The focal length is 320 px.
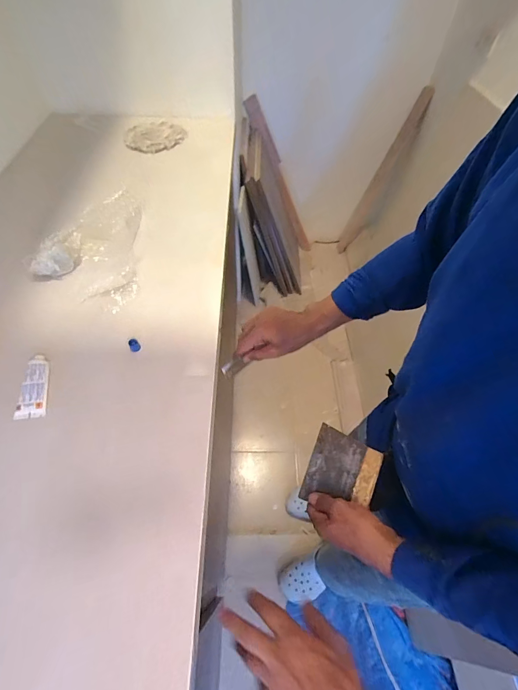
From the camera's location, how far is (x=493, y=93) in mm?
1181

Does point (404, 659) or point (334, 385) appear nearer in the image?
point (404, 659)

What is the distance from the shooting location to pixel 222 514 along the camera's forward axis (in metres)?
1.21

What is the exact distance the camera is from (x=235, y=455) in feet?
4.50

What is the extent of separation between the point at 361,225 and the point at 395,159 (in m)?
0.41

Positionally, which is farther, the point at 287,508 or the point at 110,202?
the point at 287,508

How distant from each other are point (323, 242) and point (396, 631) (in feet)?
6.65

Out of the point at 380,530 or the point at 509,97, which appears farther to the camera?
the point at 509,97

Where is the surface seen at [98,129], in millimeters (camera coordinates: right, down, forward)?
(-522, -701, 1040)

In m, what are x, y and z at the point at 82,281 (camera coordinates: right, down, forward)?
(-0.349, -0.125, 0.634)

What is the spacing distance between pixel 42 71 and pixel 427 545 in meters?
1.28

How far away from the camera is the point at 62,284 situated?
0.64 m

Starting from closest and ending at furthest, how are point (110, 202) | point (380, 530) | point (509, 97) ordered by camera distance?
point (380, 530), point (110, 202), point (509, 97)

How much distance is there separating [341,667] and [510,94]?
5.587ft

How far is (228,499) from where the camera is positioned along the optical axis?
1253mm

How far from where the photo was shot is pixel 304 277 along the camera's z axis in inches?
86.13

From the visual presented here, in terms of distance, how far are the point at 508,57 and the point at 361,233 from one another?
42.32 inches

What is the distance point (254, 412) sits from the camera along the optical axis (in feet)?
4.90

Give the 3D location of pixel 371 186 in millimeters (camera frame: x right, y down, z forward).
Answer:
(704, -991, 1996)

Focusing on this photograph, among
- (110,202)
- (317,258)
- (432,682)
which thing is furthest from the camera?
(317,258)

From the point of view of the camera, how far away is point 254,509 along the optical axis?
49.07 inches

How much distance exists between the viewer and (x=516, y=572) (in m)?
0.30

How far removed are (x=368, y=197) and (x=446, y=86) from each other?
0.61m
